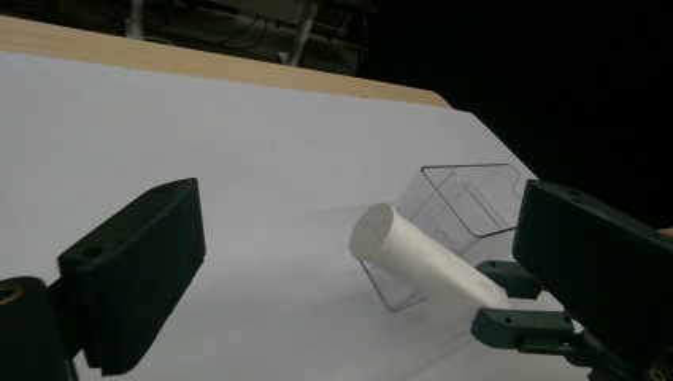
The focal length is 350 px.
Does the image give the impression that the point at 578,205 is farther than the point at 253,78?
No

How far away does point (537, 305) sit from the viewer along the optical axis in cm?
35.7

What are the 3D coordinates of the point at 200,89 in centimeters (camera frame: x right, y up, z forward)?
(-14.3, 10.7, 36.2)

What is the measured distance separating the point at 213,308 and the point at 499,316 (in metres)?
0.164

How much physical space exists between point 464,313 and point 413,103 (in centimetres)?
47.4

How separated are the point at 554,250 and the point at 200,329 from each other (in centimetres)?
19.3

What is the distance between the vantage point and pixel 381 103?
52.8 centimetres

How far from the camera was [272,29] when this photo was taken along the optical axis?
2.024m

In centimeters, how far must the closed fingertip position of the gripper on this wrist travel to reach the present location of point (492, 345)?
10.9

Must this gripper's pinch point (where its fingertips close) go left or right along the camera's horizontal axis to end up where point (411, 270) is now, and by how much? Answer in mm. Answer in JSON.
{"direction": "right", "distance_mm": 22}

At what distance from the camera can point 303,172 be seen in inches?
13.50

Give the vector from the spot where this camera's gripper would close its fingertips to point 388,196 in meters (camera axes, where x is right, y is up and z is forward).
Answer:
(0.046, 0.002, 0.262)

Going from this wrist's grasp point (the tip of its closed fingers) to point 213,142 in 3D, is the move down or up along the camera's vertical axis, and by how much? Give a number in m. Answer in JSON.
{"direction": "up", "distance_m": 0.052}

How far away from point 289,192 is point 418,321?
0.508 ft

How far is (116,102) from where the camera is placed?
0.299 m

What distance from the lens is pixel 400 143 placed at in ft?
1.540

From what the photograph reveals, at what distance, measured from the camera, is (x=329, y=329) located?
0.239m

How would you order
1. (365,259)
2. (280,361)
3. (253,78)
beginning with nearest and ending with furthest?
(365,259)
(280,361)
(253,78)

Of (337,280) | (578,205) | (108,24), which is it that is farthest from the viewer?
(108,24)

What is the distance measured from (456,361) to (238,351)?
16.8 cm

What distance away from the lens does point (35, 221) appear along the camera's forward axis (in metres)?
0.206

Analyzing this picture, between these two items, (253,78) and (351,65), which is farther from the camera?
(351,65)

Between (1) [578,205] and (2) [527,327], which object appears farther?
(2) [527,327]

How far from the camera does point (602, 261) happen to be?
74 mm

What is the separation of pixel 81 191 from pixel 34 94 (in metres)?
0.105

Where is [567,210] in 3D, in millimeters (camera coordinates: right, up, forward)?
(56, -5, 83)

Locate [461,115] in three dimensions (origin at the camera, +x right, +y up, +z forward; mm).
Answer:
(238, 145, 658)
